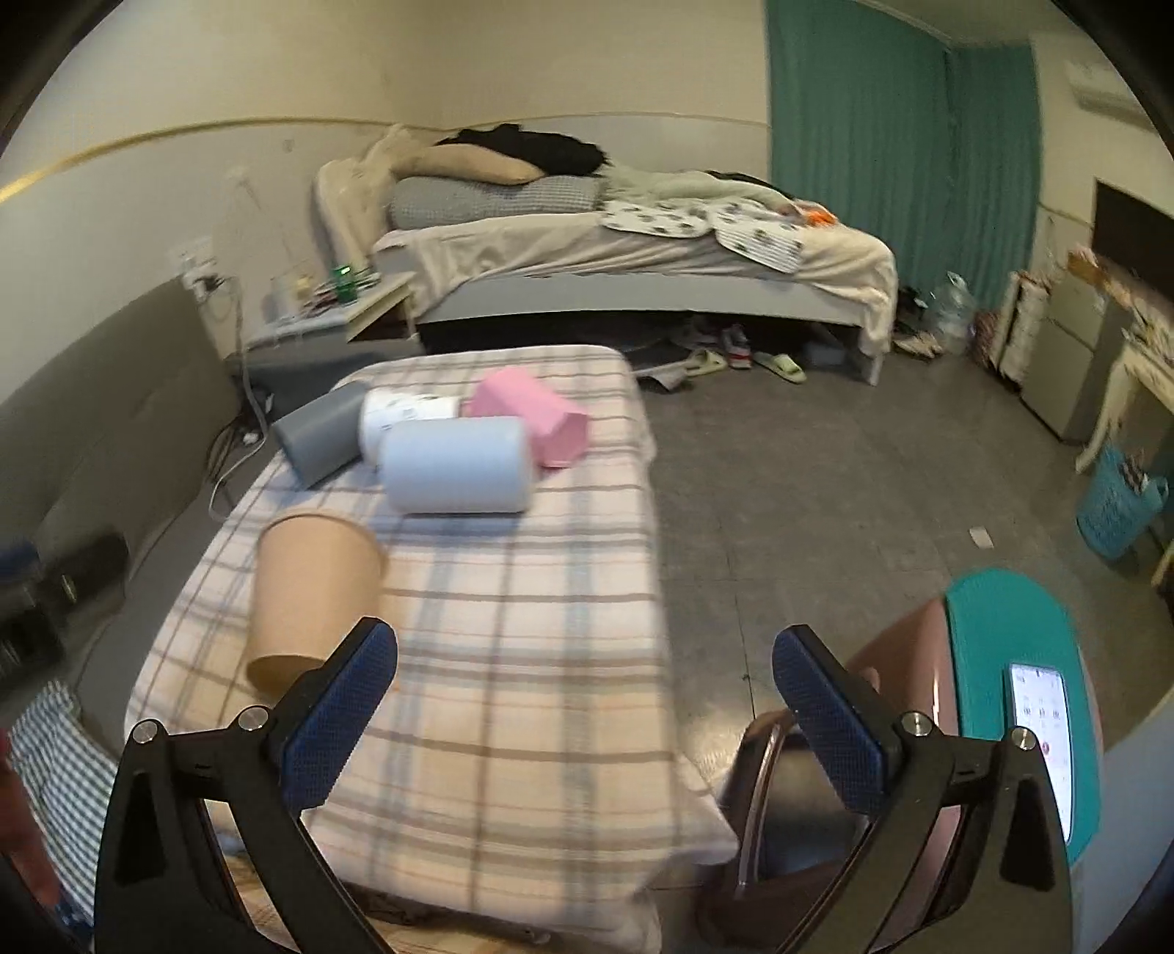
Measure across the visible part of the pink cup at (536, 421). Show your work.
Actual size ≈ 10.7 cm
Edge pixels: (479, 384), (584, 452)
Apparent size = √((584 − 479)² + (452 − 384)²) = 125 px
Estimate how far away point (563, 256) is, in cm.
138.1
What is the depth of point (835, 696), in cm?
7.3
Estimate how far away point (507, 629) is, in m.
0.255
